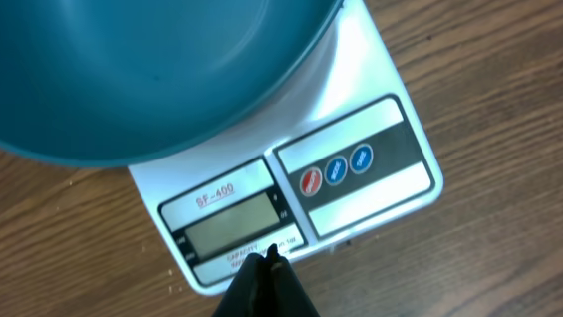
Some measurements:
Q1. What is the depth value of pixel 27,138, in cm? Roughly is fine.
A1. 10 centimeters

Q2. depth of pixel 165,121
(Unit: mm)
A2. 140 millimeters

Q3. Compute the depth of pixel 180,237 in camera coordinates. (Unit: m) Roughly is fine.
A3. 0.18 meters

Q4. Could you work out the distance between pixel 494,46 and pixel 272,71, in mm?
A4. 128 millimeters

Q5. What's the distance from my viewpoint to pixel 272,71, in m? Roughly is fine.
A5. 0.13 meters

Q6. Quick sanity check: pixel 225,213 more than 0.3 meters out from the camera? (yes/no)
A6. No

